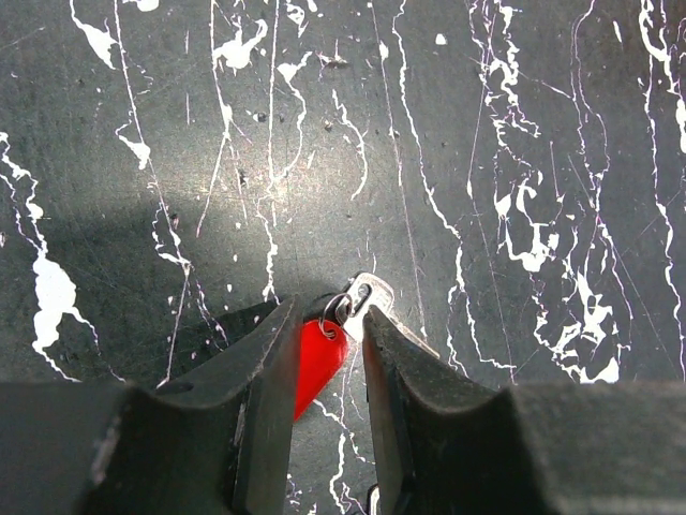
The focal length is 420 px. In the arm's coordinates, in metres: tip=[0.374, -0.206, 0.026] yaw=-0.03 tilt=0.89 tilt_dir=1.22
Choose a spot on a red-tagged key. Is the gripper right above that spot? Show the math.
Red-tagged key: at (323, 354)
Spot straight below the gripper: (321, 310)
Gap right in the picture ≈ -0.001 m
Gap up in the picture ≈ -0.016 m
Picture right, in the arm's axes = (cos(yaw), sin(yaw)) = (cos(-0.03), sin(-0.03)) = (1.000, -0.030)
Picture up, in the arm's axes = (-sin(yaw), cos(yaw)) = (0.030, 1.000)
Move = gap right × picture right + gap up × picture up = -0.001 × (1.000, -0.030) + (-0.016) × (0.030, 1.000) = (-0.001, -0.016) m
Target = tip + move = (0.374, -0.206) + (-0.001, -0.016) = (0.373, -0.222) m
Length of the move = √((-0.001)² + (-0.016)²) = 0.016 m
Lined up (within 0.02 m)? 0.016 < 0.02, so yes
